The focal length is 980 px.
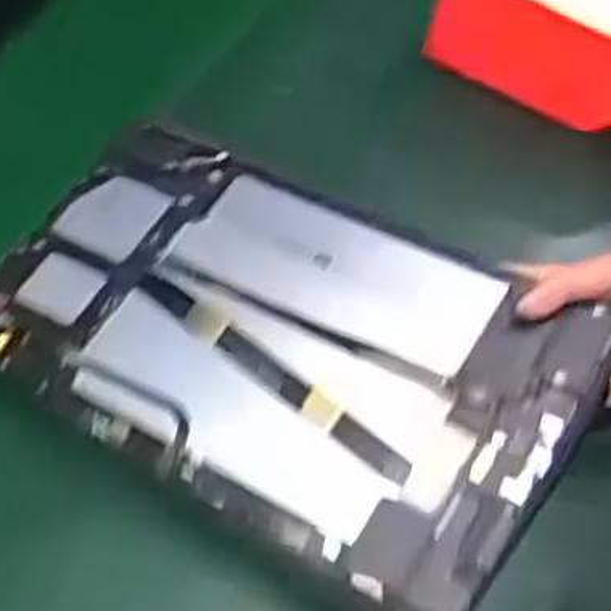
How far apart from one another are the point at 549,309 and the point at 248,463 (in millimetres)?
134

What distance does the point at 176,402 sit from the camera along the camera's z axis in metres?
0.40

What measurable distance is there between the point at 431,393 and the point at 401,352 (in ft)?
0.08

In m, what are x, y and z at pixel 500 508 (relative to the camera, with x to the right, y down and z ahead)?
(0.071, 0.076, 0.370)

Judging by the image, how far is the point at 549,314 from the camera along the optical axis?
40.8 cm

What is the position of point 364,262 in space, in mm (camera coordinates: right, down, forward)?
(24, -18, 441)

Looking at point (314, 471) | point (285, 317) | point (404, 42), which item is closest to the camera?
point (314, 471)

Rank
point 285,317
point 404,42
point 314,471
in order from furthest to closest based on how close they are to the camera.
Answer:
point 404,42
point 285,317
point 314,471

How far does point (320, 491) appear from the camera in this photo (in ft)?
1.23

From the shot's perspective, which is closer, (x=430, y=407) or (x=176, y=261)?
(x=430, y=407)

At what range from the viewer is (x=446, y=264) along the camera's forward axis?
441 millimetres

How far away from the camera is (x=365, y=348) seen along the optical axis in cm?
41.2

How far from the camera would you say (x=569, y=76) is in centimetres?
52.2

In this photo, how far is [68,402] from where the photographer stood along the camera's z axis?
0.40m

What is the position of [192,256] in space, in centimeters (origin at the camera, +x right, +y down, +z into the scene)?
(-5.1, -2.2, 43.9)

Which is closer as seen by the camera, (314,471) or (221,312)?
(314,471)

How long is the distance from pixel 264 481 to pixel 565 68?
272 mm

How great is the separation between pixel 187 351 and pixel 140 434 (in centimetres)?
4.3

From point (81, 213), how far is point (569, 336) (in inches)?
8.72

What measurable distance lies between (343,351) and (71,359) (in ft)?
0.38

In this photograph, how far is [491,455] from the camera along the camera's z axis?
0.38 meters

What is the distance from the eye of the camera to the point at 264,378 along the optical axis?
404 millimetres

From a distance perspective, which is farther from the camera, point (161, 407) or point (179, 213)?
point (179, 213)
